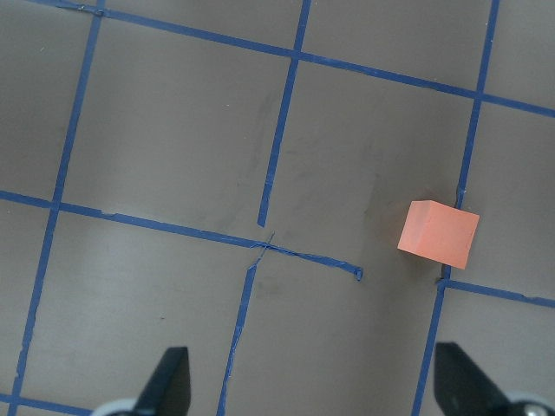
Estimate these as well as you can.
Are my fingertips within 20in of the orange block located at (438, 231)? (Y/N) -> Y
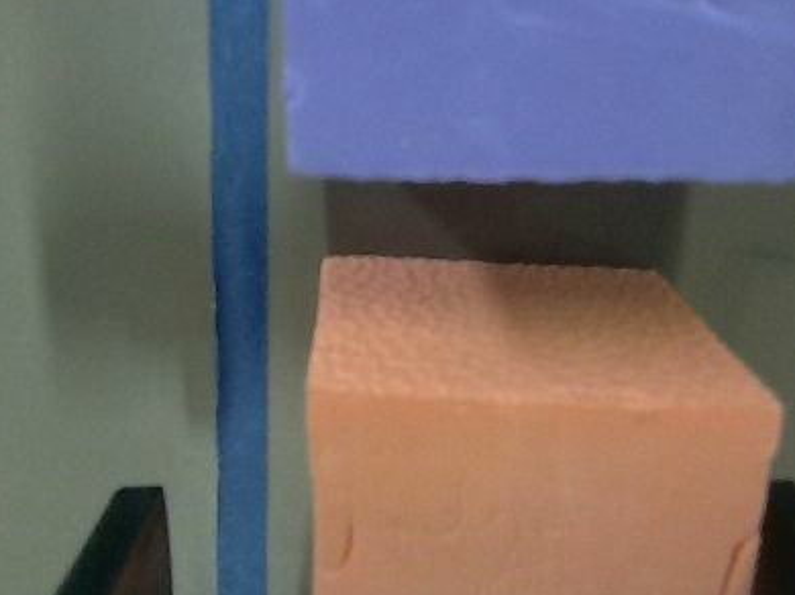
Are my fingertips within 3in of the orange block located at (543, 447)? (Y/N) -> Y
